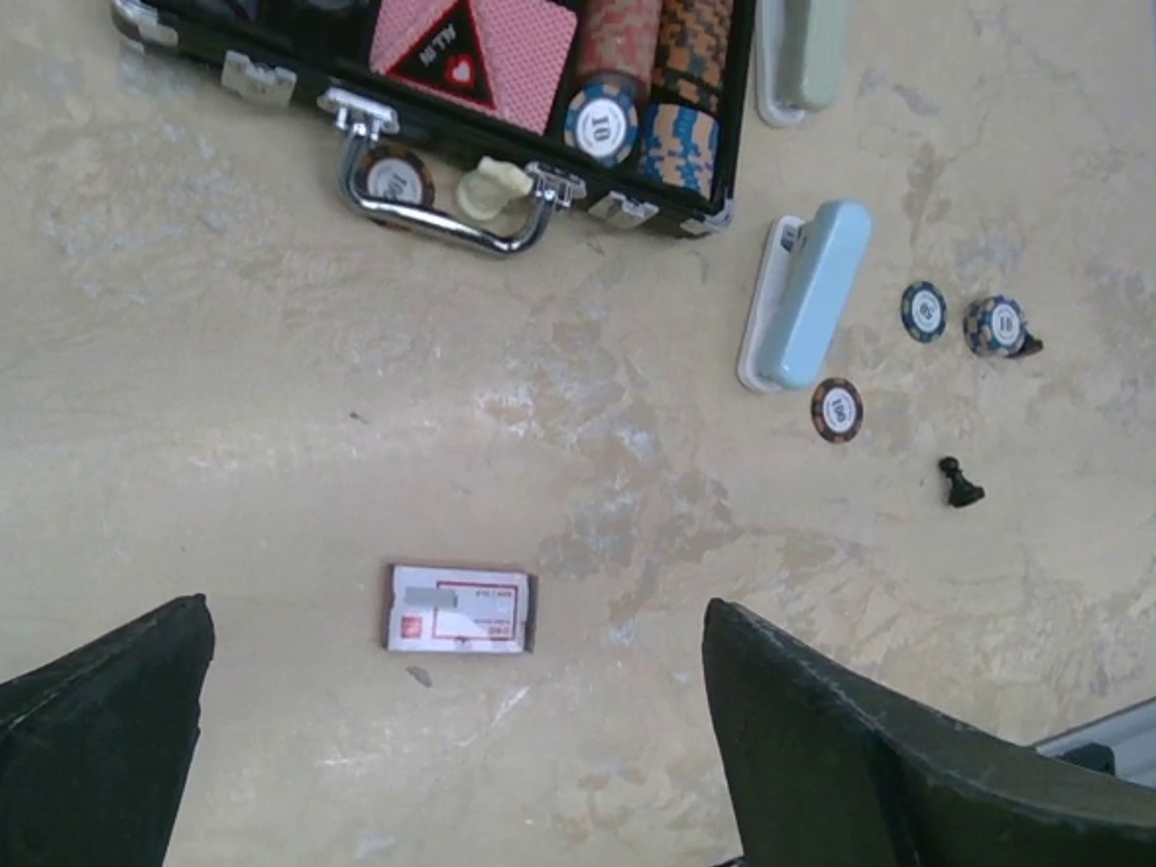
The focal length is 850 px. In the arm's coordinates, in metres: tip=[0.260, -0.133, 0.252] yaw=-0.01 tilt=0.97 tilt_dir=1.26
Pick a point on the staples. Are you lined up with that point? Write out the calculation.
Staples: at (459, 612)
Where the gripper would land if it went straight down: (259, 568)
Error right in the picture ≈ 0.091 m
Error up in the picture ≈ -0.021 m
Picture right, in the arm's axes = (cos(yaw), sin(yaw)) = (cos(-0.01), sin(-0.01)) = (1.000, -0.010)
Picture up, in the arm's axes = (-sin(yaw), cos(yaw)) = (0.010, 1.000)
Move = error right * picture right + error up * picture up = 0.091 * (1.000, -0.010) + (-0.021) * (0.010, 1.000) = (0.091, -0.022) m
Target = tip + move = (0.260, -0.133) + (0.091, -0.022) = (0.351, -0.155) m
Length of the move = sqrt(0.091^2 + (-0.022)^2) = 0.094 m
Lined up (within 0.02 m)? 0.094 >= 0.02, so no
